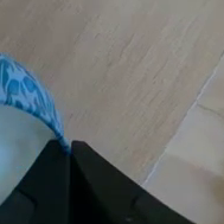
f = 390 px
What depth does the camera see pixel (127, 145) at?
~16.6cm
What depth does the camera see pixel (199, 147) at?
~34.9cm
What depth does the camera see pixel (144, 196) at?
~7.6cm
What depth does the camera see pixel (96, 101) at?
~15.7cm
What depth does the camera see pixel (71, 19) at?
~14.4cm
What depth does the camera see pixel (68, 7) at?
~14.3cm
